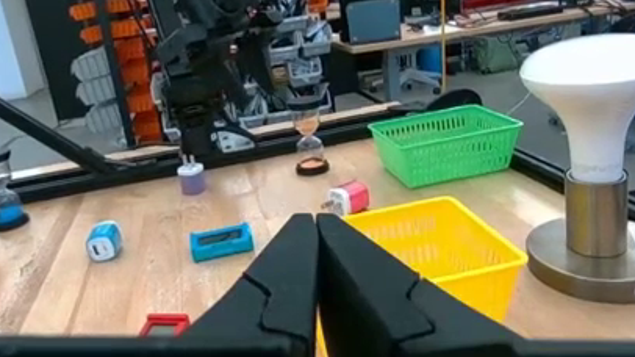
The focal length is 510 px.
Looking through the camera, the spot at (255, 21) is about 22.9 inches away.
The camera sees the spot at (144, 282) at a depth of 18.5 inches.
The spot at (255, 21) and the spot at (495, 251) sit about 14.6 inches from each other.
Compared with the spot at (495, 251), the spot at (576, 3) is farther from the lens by 85.4 inches.
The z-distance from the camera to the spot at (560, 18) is 93.0 inches.
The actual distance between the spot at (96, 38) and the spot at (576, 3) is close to 94.1 inches.
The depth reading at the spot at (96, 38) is 96.4 inches.
